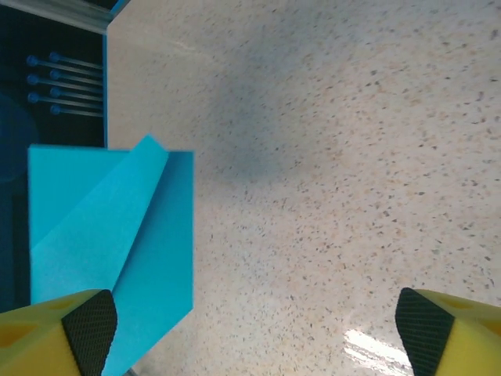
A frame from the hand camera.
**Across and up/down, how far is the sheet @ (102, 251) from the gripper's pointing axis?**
Left: 8.6 cm / down: 3.5 cm

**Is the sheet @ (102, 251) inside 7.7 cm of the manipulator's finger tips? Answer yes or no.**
No

